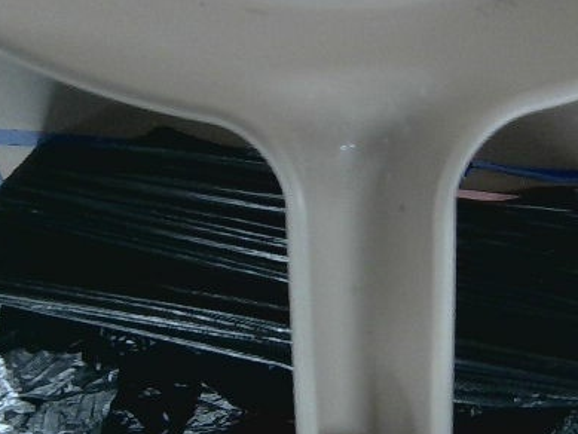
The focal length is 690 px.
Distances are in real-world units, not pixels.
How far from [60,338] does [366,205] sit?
0.629 ft

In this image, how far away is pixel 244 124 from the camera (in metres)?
0.139

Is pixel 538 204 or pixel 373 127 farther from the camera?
pixel 538 204

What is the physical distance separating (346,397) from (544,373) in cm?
12.4

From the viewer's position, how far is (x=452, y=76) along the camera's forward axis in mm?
140

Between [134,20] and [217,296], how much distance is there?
0.436ft

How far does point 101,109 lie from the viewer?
32.3 cm

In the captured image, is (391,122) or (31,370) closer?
(391,122)

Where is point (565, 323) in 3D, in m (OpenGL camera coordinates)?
(0.102, -0.039, -0.250)

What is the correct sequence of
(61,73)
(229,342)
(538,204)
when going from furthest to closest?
(538,204) → (229,342) → (61,73)

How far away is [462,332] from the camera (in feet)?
0.822

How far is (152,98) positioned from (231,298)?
13.1 centimetres

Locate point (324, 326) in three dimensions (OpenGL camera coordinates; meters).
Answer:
(0.007, -0.023, -0.141)

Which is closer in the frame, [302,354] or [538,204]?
[302,354]

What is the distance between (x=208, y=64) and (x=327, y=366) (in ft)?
0.222

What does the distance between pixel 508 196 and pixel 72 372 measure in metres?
0.207

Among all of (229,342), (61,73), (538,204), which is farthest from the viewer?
(538,204)

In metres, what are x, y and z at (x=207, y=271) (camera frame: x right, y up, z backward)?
(-0.031, -0.021, -0.268)

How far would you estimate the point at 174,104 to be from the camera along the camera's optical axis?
14.0 centimetres

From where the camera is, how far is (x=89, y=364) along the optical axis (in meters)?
0.299

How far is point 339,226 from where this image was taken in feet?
0.457

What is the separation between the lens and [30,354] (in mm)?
291

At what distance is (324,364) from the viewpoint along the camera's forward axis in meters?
0.142
